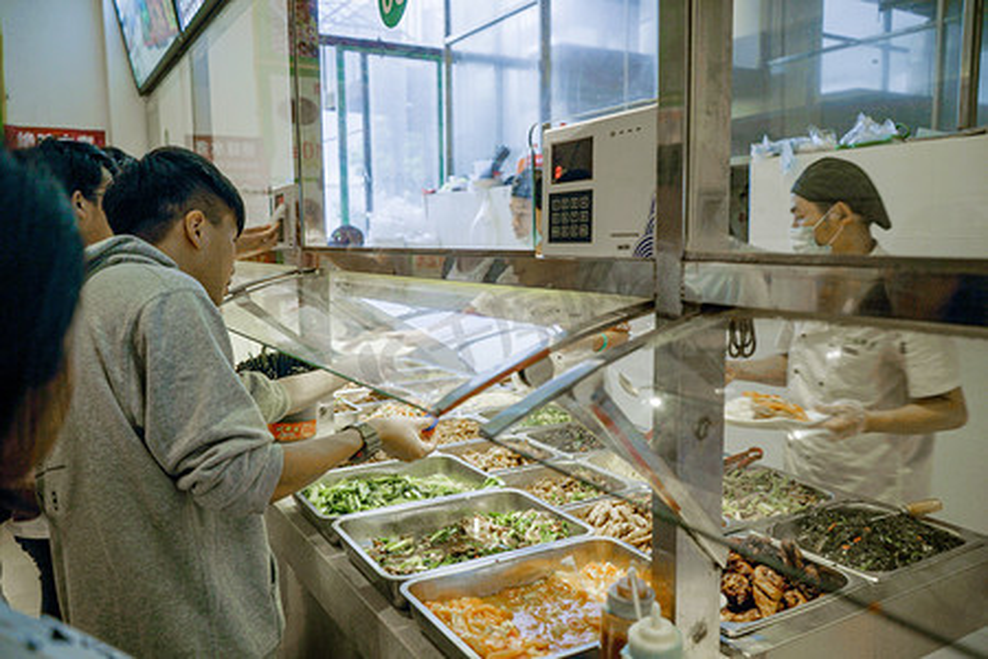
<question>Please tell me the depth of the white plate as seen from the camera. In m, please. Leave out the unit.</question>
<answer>2.13</answer>
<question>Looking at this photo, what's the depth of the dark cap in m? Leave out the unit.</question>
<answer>2.74</answer>
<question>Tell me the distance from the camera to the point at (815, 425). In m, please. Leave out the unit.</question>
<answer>2.01</answer>
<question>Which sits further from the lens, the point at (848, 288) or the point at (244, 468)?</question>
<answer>point at (244, 468)</answer>
